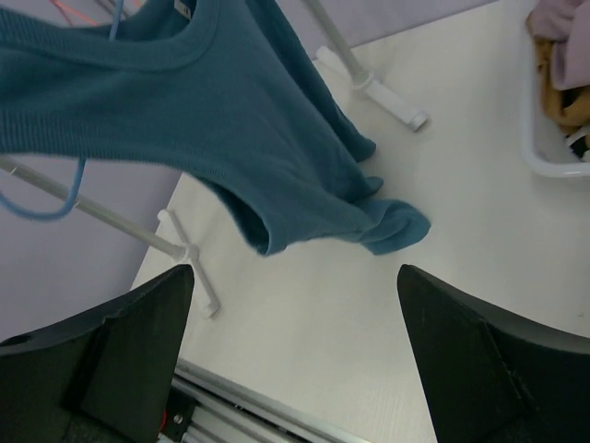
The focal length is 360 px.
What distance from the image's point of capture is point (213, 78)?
0.858 ft

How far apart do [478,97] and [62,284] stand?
89.4cm

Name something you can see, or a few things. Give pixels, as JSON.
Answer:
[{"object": "small white tag", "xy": [184, 7]}]

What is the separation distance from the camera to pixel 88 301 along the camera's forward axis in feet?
2.744

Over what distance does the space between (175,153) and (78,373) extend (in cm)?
17.9

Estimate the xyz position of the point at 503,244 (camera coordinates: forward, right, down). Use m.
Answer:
(0.429, 0.246, 0.022)

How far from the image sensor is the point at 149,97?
0.724ft

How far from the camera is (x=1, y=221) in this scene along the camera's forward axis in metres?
0.702

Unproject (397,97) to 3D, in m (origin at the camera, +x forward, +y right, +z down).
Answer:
(0.601, 0.166, -0.214)

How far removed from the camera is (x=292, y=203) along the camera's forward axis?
31.4 cm

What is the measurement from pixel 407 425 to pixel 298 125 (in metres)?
0.351

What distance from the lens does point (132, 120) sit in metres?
0.212

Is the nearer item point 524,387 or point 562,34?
point 524,387

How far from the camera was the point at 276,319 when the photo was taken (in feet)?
1.893

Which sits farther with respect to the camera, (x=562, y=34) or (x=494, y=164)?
(x=494, y=164)

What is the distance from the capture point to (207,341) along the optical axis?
0.645 meters

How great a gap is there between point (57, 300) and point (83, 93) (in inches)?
30.03

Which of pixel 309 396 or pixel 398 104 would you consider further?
pixel 398 104
